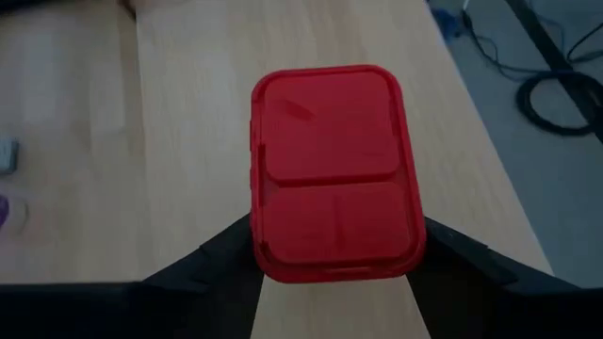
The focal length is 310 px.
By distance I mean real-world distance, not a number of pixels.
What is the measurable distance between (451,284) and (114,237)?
34.2 centimetres

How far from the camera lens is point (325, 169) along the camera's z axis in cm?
7.4

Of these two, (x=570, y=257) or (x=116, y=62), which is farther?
(x=570, y=257)

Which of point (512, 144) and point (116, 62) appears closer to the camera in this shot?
point (116, 62)

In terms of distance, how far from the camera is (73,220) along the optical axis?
0.328m

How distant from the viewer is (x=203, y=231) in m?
0.312

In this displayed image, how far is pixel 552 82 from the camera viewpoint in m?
1.116

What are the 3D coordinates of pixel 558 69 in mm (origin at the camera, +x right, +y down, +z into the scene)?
(942, -375, 1123)

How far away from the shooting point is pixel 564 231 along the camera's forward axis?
95.1cm

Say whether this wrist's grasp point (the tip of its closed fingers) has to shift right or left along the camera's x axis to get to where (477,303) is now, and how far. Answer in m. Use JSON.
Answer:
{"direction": "right", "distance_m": 0.026}

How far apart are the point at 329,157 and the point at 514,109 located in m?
1.290

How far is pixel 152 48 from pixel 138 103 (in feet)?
0.259

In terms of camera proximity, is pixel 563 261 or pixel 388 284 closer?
pixel 388 284

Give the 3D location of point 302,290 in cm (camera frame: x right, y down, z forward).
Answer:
(-0.1, 11.3, 28.8)

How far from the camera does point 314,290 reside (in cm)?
28.7

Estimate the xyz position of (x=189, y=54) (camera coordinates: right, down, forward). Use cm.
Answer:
(-14.4, -14.6, 38.2)

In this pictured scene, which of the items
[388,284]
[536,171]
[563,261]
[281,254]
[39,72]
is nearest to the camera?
[281,254]

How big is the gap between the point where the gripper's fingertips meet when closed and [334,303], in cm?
20.3

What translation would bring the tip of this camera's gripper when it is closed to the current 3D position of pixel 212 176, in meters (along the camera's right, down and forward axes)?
(-0.109, -0.012, 0.221)

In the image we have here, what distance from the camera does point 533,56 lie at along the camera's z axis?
114.9 centimetres

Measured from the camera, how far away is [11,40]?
0.414m

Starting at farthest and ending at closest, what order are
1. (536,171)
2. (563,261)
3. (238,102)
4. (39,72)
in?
(536,171), (563,261), (39,72), (238,102)

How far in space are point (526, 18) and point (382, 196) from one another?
154.2 centimetres

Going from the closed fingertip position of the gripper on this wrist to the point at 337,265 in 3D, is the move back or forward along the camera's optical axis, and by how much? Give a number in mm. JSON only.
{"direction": "back", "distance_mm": 40}

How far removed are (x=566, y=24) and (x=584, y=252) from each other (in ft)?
2.847

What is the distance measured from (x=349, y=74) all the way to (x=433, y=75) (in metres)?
0.304

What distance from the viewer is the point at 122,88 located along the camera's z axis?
1.230 ft
